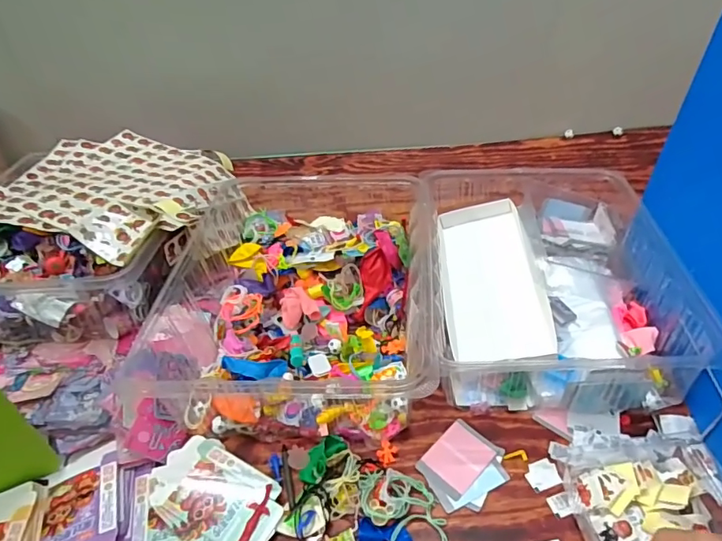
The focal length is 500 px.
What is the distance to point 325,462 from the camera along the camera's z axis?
1.936 ft

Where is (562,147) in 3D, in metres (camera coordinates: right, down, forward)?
(0.491, -0.300, 1.211)

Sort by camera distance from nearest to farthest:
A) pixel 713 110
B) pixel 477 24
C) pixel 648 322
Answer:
1. pixel 713 110
2. pixel 648 322
3. pixel 477 24

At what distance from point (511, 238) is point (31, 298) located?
2.405 ft

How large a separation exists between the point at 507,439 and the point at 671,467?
18.1cm

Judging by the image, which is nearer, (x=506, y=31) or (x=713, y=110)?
(x=713, y=110)

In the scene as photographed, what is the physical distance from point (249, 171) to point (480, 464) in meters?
0.881

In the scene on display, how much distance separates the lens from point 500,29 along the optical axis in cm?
120.2

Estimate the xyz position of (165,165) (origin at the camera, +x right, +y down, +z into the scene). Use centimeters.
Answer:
(-36.4, -19.7, 95.8)

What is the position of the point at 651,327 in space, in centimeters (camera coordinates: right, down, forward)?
(39.8, 7.8, 67.4)

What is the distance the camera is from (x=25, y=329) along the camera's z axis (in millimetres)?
735

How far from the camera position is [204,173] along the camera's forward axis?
937 mm

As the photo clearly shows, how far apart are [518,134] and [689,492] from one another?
1.005 metres

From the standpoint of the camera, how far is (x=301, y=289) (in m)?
0.787

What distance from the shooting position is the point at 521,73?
1.262 metres

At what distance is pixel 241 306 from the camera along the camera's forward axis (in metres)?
0.751

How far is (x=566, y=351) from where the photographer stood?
671 mm

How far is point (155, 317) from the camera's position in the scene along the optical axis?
0.657m

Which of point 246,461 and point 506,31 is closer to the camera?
point 246,461

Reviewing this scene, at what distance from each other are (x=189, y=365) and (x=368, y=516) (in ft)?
1.012

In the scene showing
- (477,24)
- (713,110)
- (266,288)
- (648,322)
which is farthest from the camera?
(477,24)

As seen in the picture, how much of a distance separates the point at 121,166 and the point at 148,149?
8.3cm

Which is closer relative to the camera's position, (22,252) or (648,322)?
(648,322)
